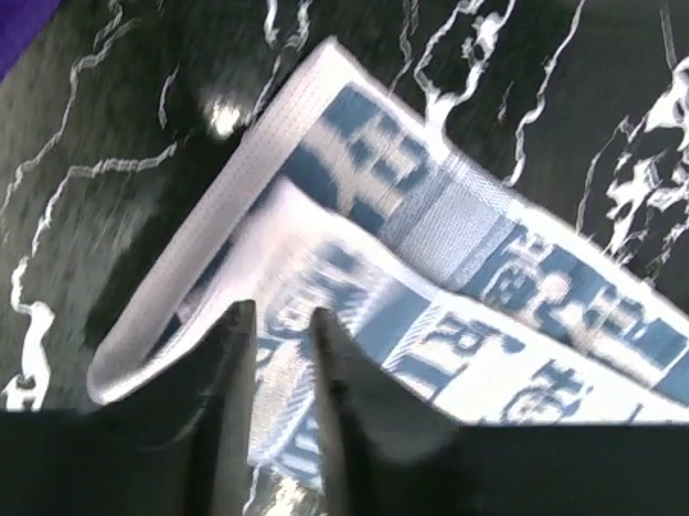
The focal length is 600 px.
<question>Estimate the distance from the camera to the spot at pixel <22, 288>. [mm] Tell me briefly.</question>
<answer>It's about 181 mm away.</answer>
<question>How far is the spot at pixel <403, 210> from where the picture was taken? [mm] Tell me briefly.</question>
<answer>Maybe 214 mm.</answer>
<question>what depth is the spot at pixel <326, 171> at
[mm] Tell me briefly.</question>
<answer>Roughly 198 mm.</answer>
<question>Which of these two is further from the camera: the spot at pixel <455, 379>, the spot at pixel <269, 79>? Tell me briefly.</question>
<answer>The spot at pixel <455, 379>, I'd say.</answer>
